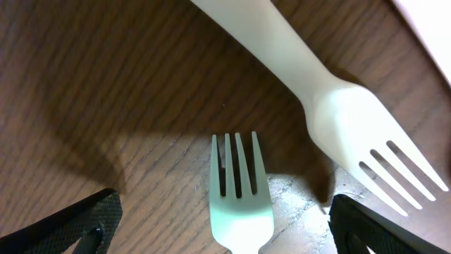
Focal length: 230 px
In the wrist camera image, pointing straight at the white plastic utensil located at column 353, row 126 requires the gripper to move up.
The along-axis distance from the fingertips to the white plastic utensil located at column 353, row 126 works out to 6 millimetres.
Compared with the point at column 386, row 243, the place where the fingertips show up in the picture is higher.
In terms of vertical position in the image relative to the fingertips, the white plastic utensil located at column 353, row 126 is further up.
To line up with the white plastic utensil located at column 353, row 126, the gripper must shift right.
